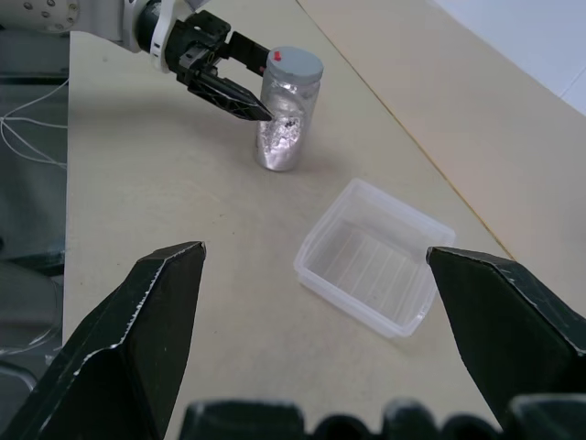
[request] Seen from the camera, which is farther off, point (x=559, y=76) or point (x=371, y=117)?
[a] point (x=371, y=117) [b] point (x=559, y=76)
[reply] b
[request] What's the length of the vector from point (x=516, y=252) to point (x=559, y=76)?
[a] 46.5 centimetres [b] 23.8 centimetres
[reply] a
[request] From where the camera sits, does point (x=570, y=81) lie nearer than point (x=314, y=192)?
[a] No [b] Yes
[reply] a
